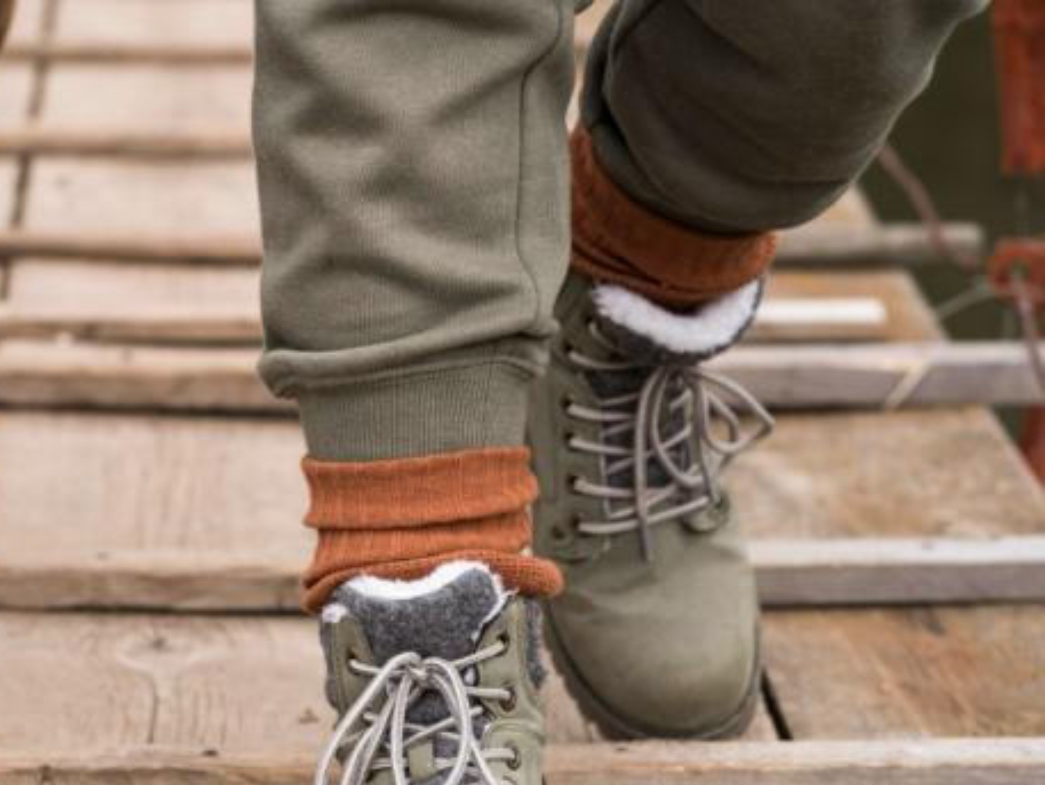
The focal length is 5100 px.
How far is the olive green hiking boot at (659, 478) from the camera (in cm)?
232.7
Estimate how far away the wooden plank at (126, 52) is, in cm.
411.7
